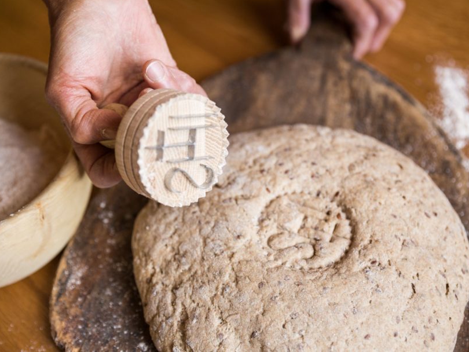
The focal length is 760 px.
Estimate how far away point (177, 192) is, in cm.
44.1
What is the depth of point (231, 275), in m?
0.48
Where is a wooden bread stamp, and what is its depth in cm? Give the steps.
Position in the image: (171, 146)
Endpoints: (145, 95), (197, 199)
Size in the image = √((197 − 145)² + (199 − 95)²) = 116 px
True size ≈ 6.6 cm
Distance from the camera = focal length × true size / size in the image = 760 × 6.6 / 116 = 43.2 cm
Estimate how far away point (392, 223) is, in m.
0.50
